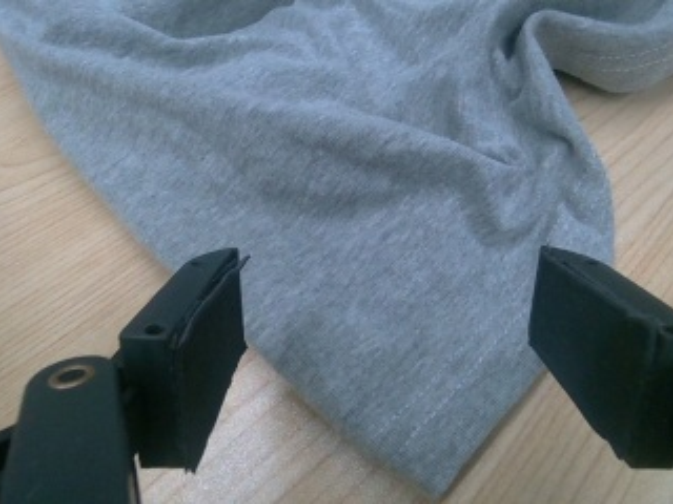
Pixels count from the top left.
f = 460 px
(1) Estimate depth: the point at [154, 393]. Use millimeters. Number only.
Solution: 67
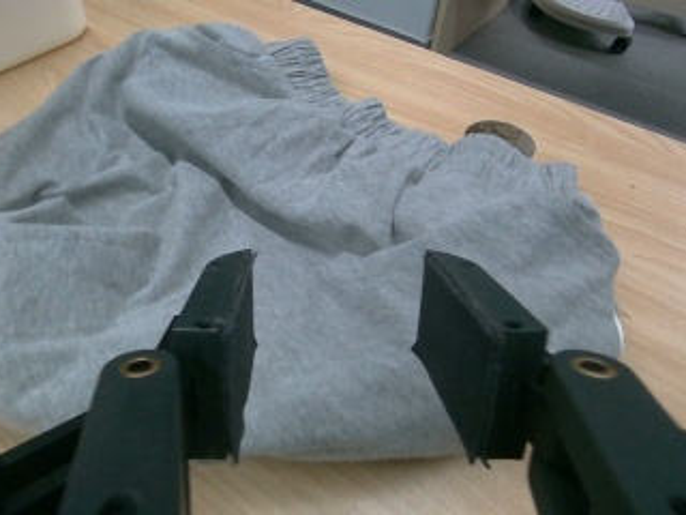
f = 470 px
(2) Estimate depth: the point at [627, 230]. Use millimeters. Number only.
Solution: 299
